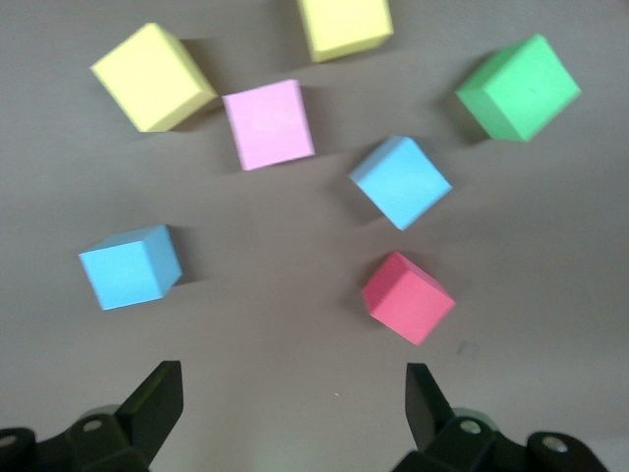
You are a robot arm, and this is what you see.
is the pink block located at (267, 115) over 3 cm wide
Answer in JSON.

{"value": true}

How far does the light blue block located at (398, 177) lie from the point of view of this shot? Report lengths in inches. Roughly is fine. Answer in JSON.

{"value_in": 13}

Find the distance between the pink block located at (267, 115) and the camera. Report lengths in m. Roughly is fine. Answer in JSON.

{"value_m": 0.32}

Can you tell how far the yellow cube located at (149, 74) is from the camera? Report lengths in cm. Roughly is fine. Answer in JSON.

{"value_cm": 30}

